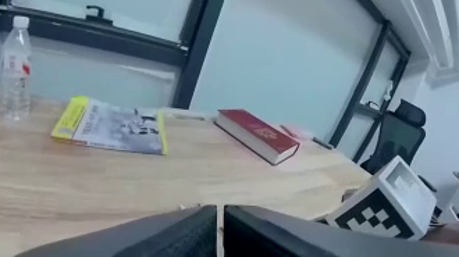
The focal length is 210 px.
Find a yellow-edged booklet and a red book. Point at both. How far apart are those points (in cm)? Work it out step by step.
Yellow-edged booklet: pixel (88, 122), depth ~ 46.1 cm
Red book: pixel (264, 139), depth ~ 64.8 cm
Offset across the image ~ 46.8 cm
Depth offset = 64.8 - 46.1 = 18.7 cm
Total distance = sqrt(offset across the image**2 + depth offset**2) = sqrt(46.8**2 + 18.7**2) = 50.4 cm
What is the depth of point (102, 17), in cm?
82.3
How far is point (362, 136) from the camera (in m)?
2.457
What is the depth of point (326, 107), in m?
1.786
